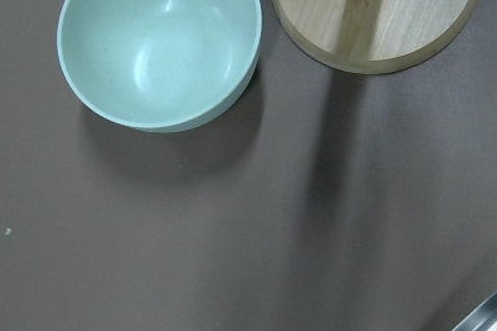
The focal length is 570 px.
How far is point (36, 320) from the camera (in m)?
0.403
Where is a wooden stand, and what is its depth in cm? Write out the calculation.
Position in the image: (367, 8)
Edges: (275, 8), (472, 8)
Apparent size = 472 − 275 = 197 px
True size ≈ 13.8 cm
Distance = focal length × true size / apparent size = 570 × 13.8 / 197 = 39.9 cm
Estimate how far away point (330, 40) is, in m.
0.400
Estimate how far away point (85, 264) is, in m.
0.405
